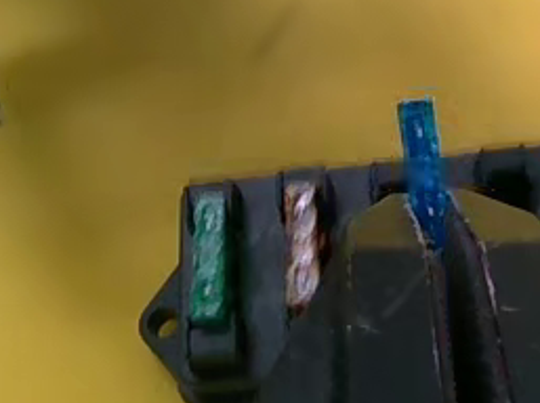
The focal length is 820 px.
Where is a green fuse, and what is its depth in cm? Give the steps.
Pixel: (211, 292)
Opposite edges: (210, 192), (210, 330)
Size in pixels = 330 - 192 = 138 px
Actual size ≈ 2.2 cm
Depth = focal length · actual size / size in pixels = 820 · 2.2 / 138 = 13.1 cm
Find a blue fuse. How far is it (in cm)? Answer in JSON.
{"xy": [429, 198], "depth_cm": 9.9}
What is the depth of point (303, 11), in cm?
18.9
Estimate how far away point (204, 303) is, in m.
0.121
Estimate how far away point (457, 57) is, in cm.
17.9
